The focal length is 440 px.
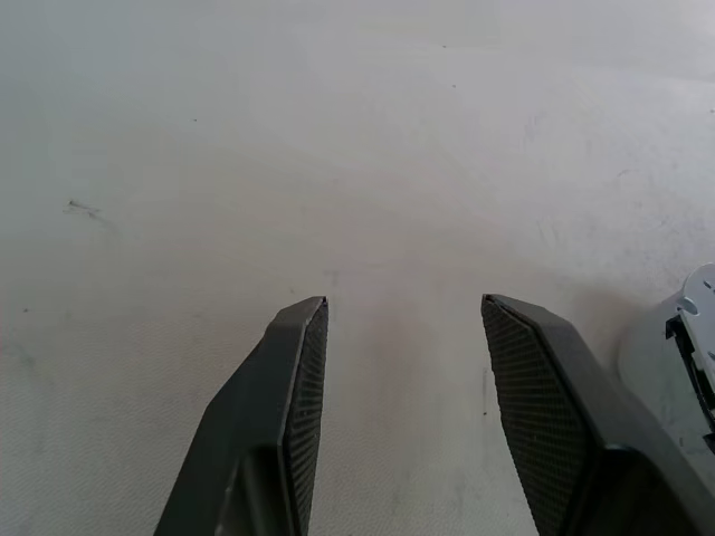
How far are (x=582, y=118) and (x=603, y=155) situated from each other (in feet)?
0.079

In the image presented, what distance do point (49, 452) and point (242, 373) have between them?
6.7cm

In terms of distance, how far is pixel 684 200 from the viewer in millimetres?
194

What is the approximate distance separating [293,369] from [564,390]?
40mm

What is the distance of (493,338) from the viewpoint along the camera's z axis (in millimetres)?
96

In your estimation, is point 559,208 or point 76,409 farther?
point 559,208

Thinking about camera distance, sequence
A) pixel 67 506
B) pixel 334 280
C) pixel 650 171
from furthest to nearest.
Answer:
1. pixel 650 171
2. pixel 334 280
3. pixel 67 506

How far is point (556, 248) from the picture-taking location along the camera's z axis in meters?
0.167

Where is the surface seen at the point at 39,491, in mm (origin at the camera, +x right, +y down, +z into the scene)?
(-70, 49, 95)

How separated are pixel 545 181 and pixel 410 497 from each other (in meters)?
0.141

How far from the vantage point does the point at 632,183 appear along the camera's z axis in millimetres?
195

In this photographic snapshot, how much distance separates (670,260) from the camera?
0.173 meters

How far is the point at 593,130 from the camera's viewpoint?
20.9 centimetres

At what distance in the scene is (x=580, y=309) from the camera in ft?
0.501

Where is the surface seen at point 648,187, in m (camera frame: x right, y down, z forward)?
(0.130, -0.037, 0.195)

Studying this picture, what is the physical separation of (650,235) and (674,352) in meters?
0.076

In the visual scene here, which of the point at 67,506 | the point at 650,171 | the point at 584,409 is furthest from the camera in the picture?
the point at 650,171

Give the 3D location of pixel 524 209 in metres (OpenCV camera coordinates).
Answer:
(0.066, -0.024, 0.175)

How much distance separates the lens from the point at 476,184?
0.177 metres

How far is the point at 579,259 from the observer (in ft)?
0.544

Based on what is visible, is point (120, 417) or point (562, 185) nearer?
point (120, 417)

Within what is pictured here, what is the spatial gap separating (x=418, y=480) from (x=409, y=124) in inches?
5.65
